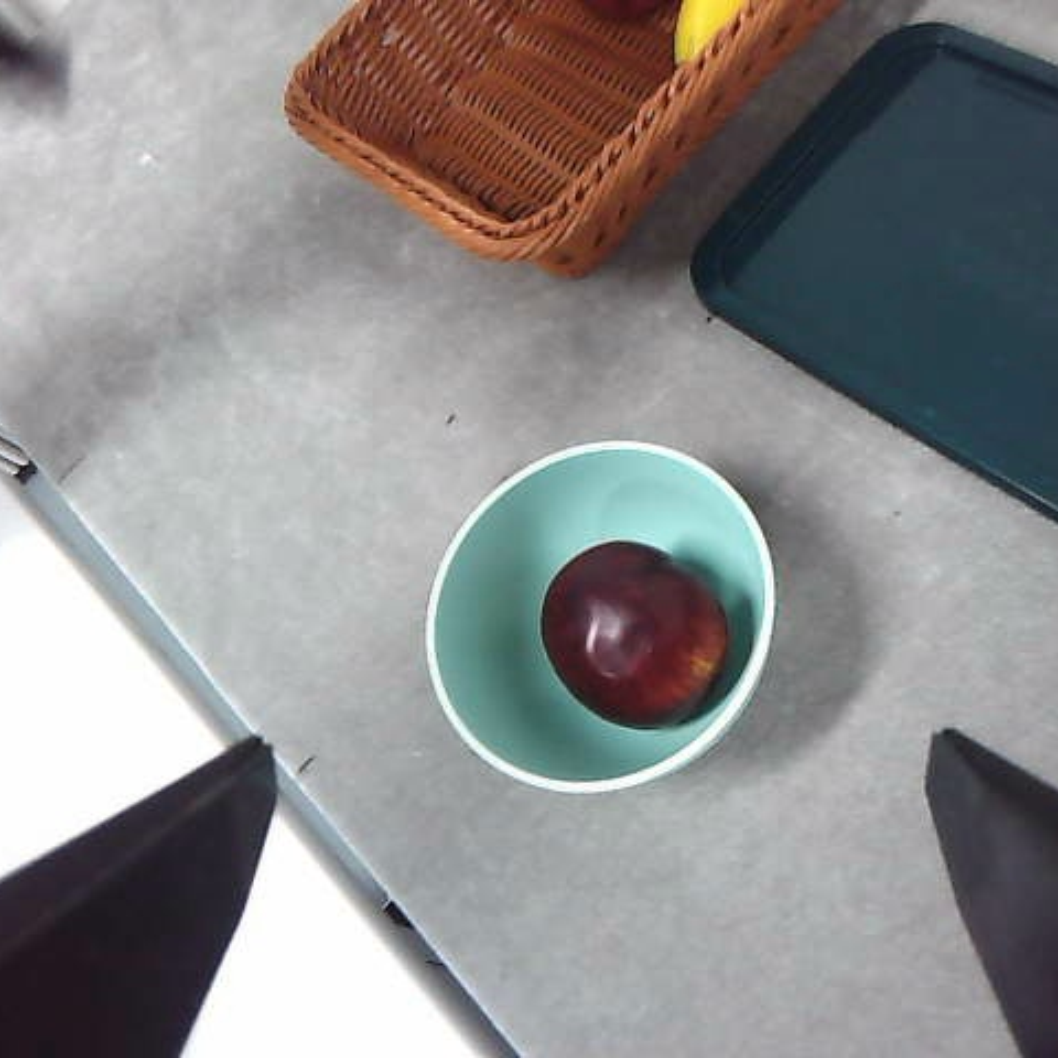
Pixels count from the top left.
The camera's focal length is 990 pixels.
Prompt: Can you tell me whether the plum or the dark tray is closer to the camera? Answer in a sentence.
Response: The plum is closer to the camera.

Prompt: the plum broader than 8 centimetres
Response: No

